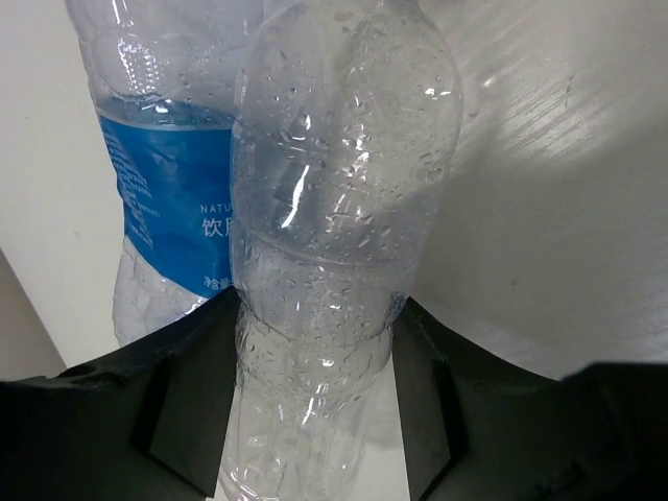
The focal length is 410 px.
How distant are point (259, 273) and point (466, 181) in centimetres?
7.4

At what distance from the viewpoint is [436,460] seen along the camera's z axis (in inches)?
3.26

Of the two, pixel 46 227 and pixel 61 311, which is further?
pixel 61 311

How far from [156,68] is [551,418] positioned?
0.475 ft

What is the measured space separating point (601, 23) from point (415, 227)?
0.072m

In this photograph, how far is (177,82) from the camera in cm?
13.4

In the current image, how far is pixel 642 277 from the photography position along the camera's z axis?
0.374ft

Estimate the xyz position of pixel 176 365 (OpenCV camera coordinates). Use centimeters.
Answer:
(-3.3, 2.3, 8.5)

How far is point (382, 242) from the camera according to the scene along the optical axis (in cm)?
13.1

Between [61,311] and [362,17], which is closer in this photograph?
[362,17]

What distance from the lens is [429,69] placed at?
0.385 feet

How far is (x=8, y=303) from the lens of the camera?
0.455 meters

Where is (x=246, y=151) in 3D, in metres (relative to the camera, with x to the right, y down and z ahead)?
(-0.027, -0.032, 0.127)

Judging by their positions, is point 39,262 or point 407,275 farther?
point 39,262

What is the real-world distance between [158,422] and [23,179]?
1.096 ft

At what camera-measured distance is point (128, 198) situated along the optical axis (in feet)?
0.539

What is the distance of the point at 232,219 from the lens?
142mm

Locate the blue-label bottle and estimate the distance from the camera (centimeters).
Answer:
[167,177], 14.1 centimeters
